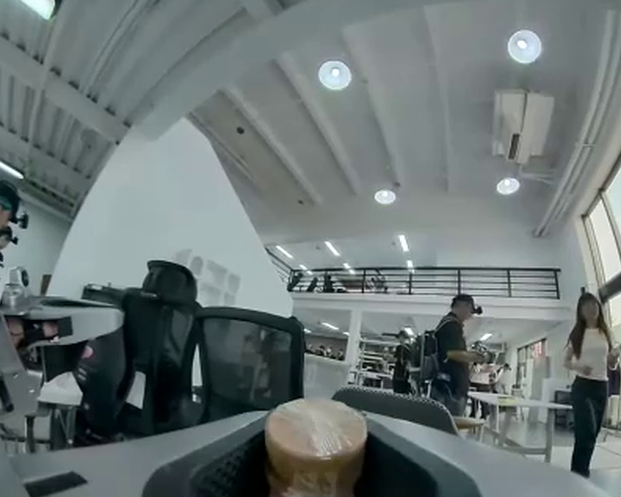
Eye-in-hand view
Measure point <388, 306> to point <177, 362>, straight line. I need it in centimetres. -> 543.5 cm
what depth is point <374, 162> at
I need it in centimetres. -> 604.3 cm
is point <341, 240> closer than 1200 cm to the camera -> Yes
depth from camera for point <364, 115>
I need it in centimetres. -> 500.4 cm
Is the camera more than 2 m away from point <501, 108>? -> Yes
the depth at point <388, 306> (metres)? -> 5.598 m
